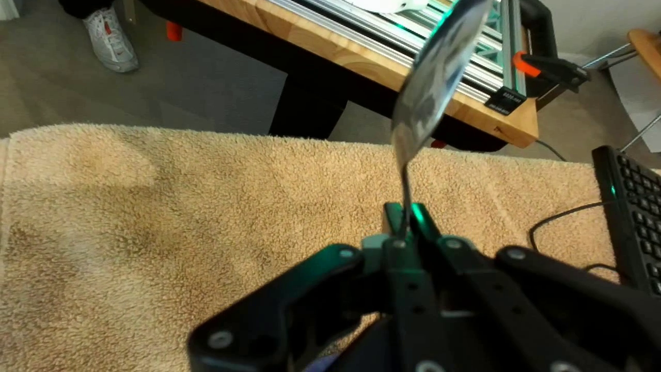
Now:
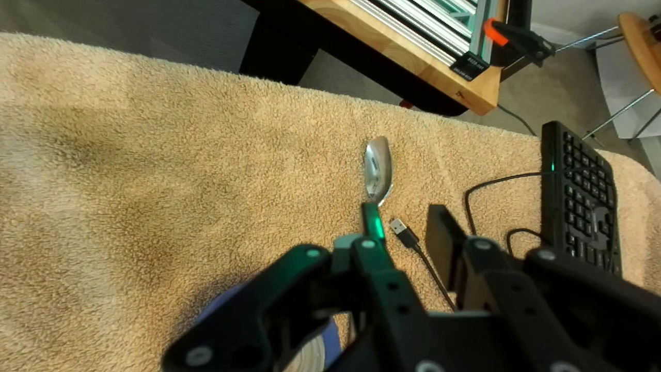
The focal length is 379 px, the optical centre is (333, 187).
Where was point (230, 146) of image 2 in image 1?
[285, 212]
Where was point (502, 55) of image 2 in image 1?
[536, 86]
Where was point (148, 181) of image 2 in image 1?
[207, 257]
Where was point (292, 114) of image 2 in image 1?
[341, 171]
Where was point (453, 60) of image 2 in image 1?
[488, 96]
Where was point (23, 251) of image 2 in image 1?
[89, 348]
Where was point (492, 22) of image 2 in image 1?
[521, 56]
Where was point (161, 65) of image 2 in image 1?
[210, 138]
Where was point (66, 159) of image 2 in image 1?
[127, 245]
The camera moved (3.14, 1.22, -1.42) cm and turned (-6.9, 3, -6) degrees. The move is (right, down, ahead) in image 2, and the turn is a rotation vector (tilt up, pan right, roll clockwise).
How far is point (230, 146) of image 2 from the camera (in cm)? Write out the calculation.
Same point in image 1: (285, 212)
Lens distortion: small
Corrected for the turn = (285, 212) rotated by (6.9, -3, 6) degrees = (265, 160)
Shift in x = 265 − 230 = 35 px
Pixels from centre = 265 − 333 = -68 px
Depth = (focal length × move right − pixels from centre × move ahead) / shift = (379 × 3.14 − (-68) × (-1.42)) / 35 = (1190.06 − 96.56) / 35 = 1093.5 / 35 = 31.2 cm
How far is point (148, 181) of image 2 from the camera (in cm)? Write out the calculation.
Same point in image 1: (207, 257)
Lens distortion: small
Corrected for the turn = (207, 257) rotated by (6.9, -3, 6) degrees = (182, 197)
Shift in x = 182 − 148 = 34 px
Pixels from centre = 182 − 333 = -151 px
Depth = (focal length × move right − pixels from centre × move ahead) / shift = (379 × 3.14 − (-151) × (-1.42)) / 34 = (1190.06 − 214.42) / 34 = 975.64 / 34 = 28.7 cm
